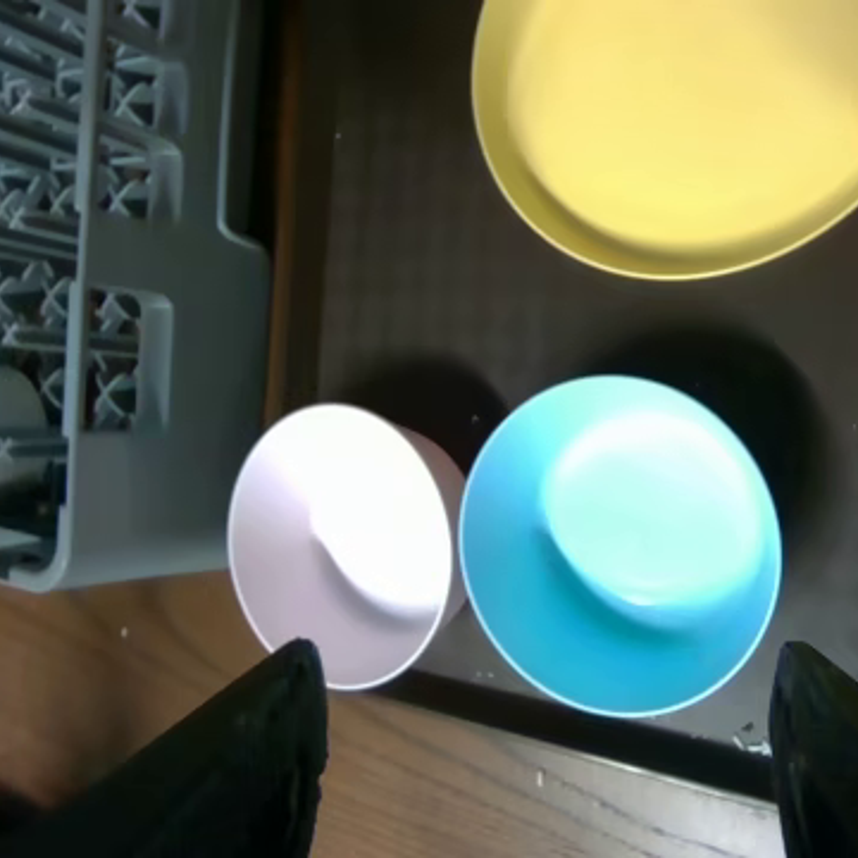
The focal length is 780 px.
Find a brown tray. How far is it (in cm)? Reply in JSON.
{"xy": [442, 318], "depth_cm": 35.7}
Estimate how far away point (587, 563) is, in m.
0.32
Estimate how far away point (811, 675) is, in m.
0.09
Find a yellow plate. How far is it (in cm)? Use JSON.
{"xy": [697, 122], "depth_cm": 30.4}
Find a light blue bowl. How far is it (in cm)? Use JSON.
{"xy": [623, 563], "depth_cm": 31.6}
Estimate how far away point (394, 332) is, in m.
0.37
